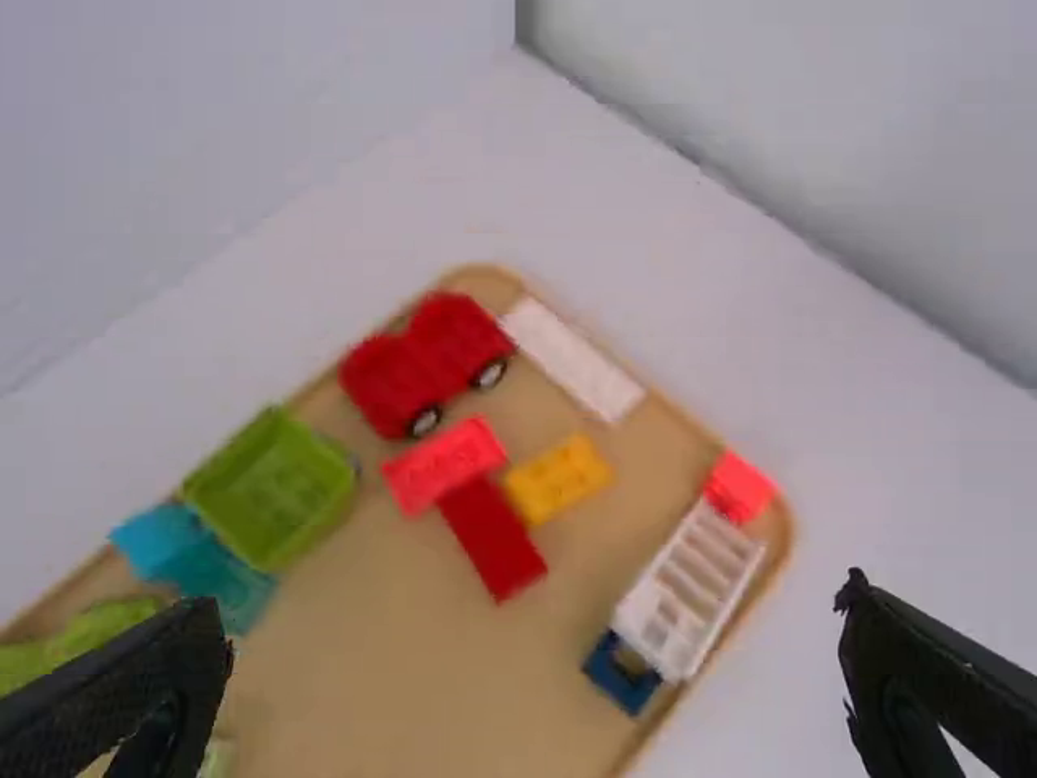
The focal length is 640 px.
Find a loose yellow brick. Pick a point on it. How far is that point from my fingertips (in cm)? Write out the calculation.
Where the fingertips would meet: pixel (535, 624), depth ≈ 9.5 cm
Loose yellow brick: pixel (559, 477), depth ≈ 34.6 cm
Forward = object depth − fingertip depth = 34.6 − 9.5 = 25.1 cm
Right of the fingertips ≈ 1.4 cm
Down from the fingertips ≈ 1.0 cm
Straight-line distance = √(forward² + right² + down²) = √(25.1² + 1.4² + 1.0²) = 25.2 cm
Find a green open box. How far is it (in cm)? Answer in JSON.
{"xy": [273, 488], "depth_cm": 33.9}
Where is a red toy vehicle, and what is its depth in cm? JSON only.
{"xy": [425, 362], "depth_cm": 36.9}
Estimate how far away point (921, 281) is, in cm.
43.5
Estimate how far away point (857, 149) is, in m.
0.41
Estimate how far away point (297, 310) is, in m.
0.41
